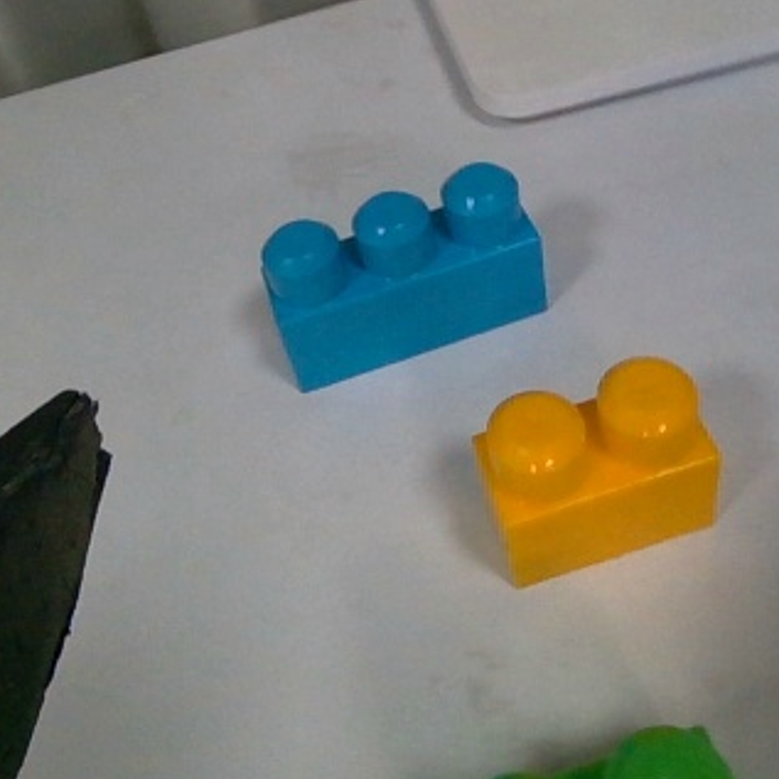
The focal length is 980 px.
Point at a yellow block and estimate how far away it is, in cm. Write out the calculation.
Pixel: (598, 468)
Edge pixels: (490, 500), (708, 432)
Apparent size = √((708 − 490)² + (500 − 432)²) = 228 px
Physical size ≈ 6.3 cm
Distance from the camera = focal length × physical size ÷ apparent size = 980 × 6.3 ÷ 228 = 27.1 cm
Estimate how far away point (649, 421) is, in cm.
25.5
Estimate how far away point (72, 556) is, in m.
0.092
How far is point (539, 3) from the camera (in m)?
0.482
